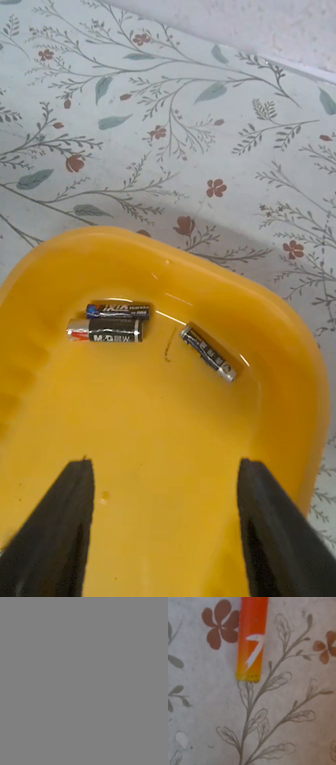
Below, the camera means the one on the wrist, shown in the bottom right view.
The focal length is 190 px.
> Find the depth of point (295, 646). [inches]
3.3 in
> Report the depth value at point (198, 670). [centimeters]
7.9 cm
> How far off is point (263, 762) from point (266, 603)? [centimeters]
6.4 cm
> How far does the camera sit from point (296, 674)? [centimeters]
8.5 cm
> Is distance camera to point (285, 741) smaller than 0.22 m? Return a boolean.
True
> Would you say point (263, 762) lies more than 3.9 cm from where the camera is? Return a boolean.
True
